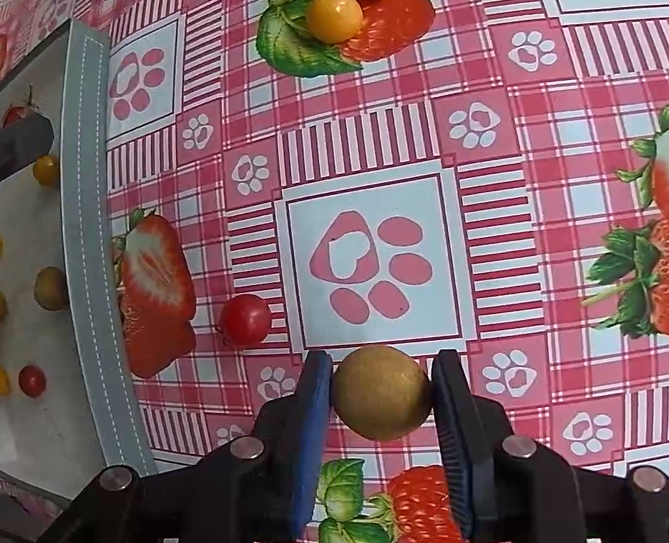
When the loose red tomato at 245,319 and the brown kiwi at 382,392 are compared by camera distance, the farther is the loose red tomato.
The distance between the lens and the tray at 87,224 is 0.21 m.
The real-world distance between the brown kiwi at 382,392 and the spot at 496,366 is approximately 0.06 m.
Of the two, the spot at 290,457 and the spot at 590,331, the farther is the spot at 590,331.
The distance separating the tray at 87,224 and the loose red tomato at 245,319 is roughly 0.11 m.
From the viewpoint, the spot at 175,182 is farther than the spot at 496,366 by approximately 0.06 m.
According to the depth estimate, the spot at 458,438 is 0.08 m from the camera.
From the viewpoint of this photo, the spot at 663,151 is 0.13 m away.
